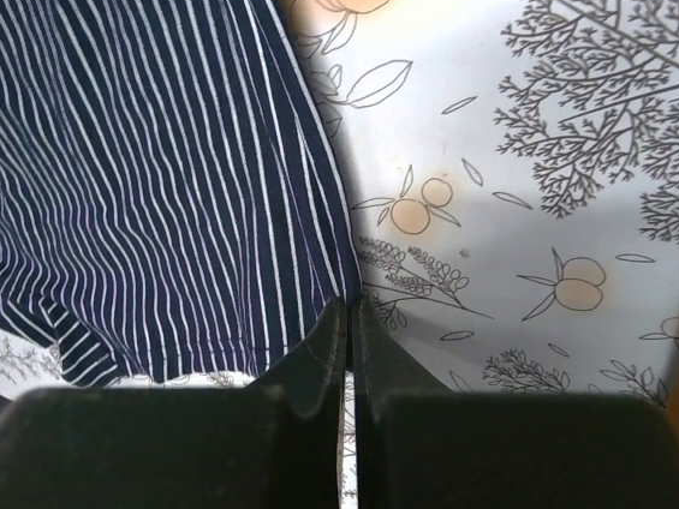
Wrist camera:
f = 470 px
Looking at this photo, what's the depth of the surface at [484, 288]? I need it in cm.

Around 12.9 cm

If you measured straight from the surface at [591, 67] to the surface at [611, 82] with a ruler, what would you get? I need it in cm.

Around 0.5 cm

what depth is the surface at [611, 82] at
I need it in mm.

Around 95 mm

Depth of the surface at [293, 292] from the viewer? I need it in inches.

Around 6.5 in

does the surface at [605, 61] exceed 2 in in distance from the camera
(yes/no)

Yes

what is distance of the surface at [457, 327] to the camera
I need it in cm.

Around 13.8 cm

